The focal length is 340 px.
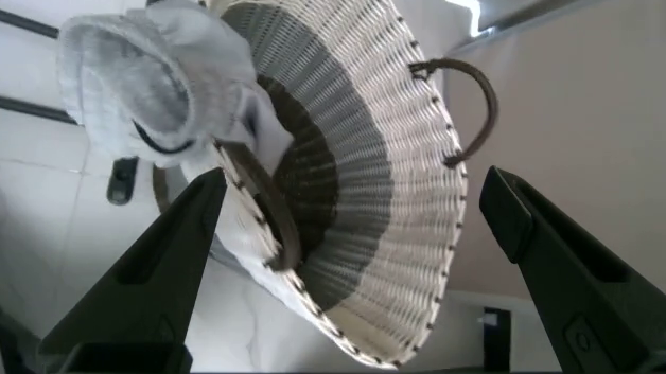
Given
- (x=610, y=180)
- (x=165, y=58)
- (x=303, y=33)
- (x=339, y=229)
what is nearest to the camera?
(x=165, y=58)

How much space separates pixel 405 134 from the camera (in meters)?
0.545

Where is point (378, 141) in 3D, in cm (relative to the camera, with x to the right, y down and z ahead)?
(7.8, -8.0, 60.1)

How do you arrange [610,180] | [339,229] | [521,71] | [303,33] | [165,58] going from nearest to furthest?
[165,58] → [303,33] → [339,229] → [610,180] → [521,71]

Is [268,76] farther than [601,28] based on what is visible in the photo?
No

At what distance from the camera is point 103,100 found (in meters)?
0.228

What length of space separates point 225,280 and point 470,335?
0.875 meters

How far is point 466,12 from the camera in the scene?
4.243ft

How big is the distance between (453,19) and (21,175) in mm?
1334

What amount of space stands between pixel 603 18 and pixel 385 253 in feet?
2.916

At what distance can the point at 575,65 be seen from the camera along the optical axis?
3.028ft

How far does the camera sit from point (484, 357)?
3.906 ft

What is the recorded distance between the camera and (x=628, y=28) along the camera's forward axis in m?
0.847

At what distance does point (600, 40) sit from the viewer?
88.6 centimetres

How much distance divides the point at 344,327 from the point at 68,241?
51.0 centimetres

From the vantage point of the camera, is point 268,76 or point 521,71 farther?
point 521,71

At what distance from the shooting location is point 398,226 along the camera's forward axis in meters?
0.565

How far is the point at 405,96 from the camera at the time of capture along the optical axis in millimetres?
504

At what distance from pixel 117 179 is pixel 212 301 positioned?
1.037 ft

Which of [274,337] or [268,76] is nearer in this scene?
[268,76]

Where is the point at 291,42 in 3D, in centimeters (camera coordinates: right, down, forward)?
(-6.8, -23.5, 55.6)

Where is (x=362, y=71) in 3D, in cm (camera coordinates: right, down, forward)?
(4.5, -18.0, 53.4)

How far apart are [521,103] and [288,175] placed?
74.6cm
